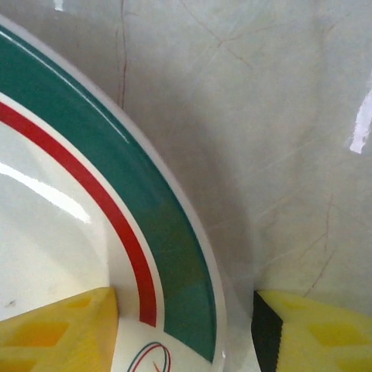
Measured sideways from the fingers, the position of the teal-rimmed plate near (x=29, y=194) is 1.6 in to the left.
